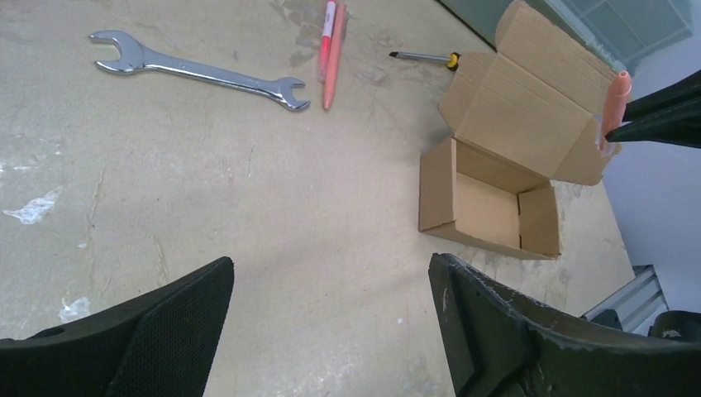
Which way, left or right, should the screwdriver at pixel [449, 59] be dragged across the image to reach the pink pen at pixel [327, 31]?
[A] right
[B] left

B

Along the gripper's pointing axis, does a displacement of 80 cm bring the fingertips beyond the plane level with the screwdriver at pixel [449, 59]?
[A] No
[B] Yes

B

